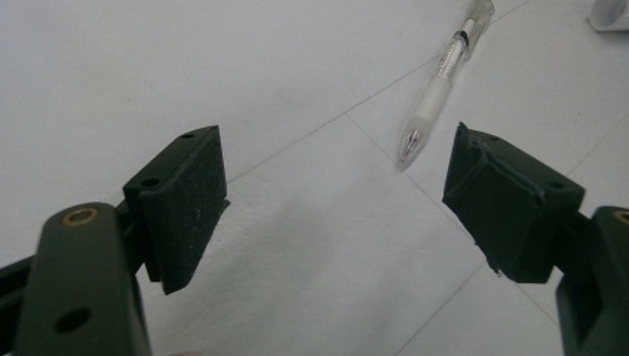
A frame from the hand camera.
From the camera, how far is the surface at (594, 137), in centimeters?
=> 16.7
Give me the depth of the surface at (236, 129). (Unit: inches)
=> 6.0
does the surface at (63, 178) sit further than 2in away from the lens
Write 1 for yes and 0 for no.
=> 1
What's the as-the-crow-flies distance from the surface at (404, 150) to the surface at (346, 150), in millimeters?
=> 28
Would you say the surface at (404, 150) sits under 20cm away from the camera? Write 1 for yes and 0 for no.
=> 1
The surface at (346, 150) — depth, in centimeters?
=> 15.3
